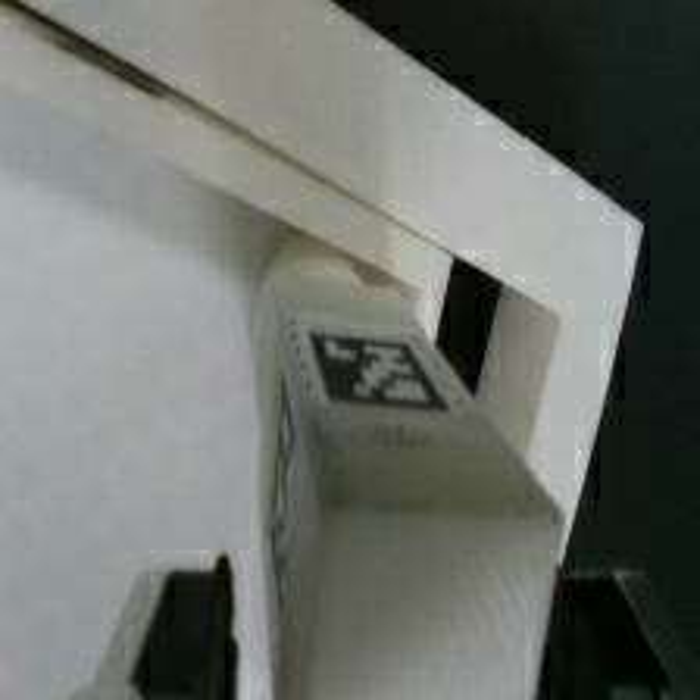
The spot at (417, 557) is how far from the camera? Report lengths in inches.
It's about 2.5 inches away.
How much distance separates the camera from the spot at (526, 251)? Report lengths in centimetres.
12.1 centimetres, roughly.
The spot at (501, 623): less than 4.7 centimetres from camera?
no
